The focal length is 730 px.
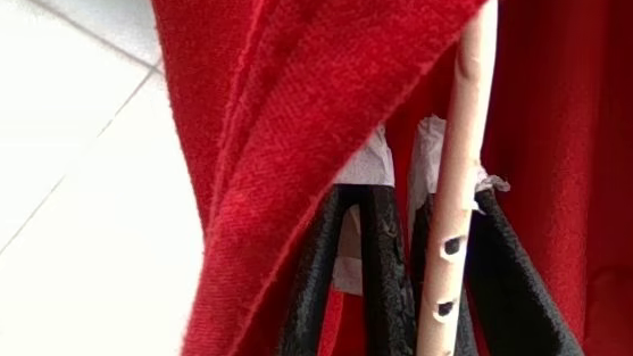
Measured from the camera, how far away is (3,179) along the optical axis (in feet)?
3.901

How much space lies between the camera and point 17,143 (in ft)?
3.979

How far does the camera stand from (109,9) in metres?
1.290

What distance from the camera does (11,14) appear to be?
1350mm

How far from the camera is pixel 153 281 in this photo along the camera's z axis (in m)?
1.040

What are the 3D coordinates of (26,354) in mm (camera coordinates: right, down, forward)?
(-407, 247, 1043)

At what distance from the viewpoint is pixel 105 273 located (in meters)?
1.066

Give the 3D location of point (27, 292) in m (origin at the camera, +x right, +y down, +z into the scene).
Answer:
(-0.422, 0.167, 1.086)

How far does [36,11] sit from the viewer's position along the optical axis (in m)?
1.335

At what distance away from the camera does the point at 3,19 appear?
1.349 metres

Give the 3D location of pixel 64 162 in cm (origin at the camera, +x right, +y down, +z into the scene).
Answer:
(-39.9, -2.6, 117.1)

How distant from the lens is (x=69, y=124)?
1201mm
